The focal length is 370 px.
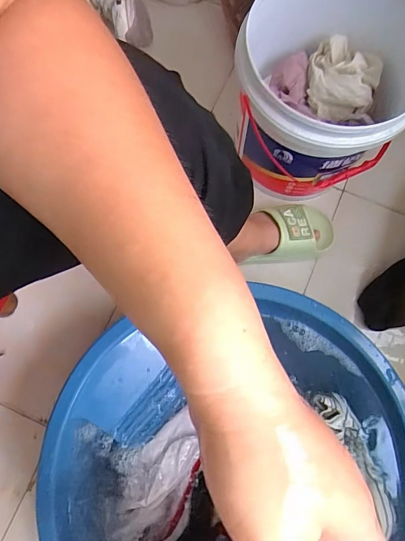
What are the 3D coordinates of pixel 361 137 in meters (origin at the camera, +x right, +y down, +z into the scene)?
(0.204, -0.171, 0.478)

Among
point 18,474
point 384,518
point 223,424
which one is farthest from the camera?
point 18,474

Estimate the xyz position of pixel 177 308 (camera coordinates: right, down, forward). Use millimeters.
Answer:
(-10, 15, 145)

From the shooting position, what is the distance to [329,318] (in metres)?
0.520

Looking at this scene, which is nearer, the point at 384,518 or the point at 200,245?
the point at 200,245

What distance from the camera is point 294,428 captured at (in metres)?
0.139

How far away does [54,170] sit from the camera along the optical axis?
0.538 feet

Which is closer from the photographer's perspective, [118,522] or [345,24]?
[118,522]

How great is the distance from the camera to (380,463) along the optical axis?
1.658ft

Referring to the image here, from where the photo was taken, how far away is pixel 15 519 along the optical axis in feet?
1.929

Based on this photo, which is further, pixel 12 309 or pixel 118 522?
pixel 12 309

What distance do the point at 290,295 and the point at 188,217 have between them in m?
0.392

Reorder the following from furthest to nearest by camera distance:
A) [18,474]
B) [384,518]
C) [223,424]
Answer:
[18,474] > [384,518] > [223,424]

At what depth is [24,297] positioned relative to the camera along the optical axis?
0.662 meters

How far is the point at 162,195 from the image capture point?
15.6 cm

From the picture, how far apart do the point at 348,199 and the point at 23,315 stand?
2.112ft

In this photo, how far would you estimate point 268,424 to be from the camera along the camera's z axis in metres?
0.136

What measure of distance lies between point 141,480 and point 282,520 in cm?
43.0

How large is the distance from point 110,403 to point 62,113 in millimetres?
427

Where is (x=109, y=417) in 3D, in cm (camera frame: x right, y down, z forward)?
(-12.5, 19.8, 50.1)

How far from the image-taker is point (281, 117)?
47.1 cm

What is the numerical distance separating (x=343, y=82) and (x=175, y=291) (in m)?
0.549

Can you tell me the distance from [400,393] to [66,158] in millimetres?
514
